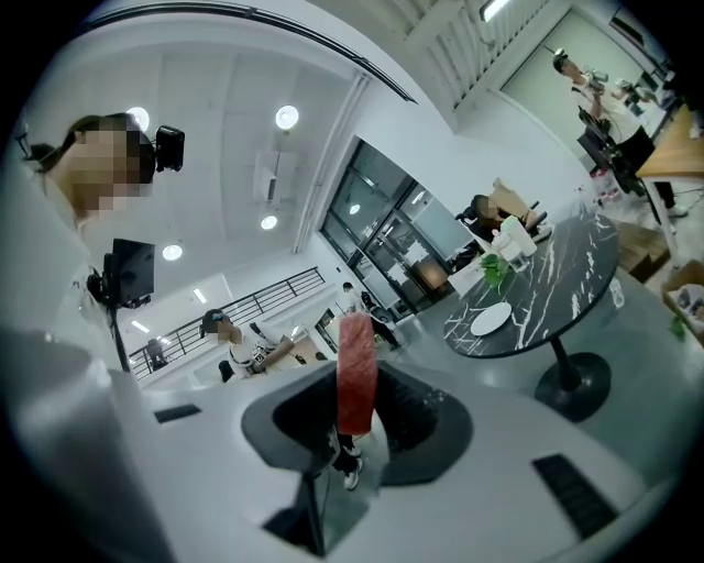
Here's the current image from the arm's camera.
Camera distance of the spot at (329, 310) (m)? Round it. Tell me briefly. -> Close to 6.3 metres.
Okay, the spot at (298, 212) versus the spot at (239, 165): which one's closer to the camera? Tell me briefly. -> The spot at (239, 165) is in front.
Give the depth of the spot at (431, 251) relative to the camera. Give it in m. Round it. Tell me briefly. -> I'd say 3.8 metres.
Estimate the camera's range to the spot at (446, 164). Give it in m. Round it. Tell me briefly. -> It's about 2.6 metres away.
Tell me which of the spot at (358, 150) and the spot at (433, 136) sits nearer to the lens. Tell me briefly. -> The spot at (433, 136) is closest.
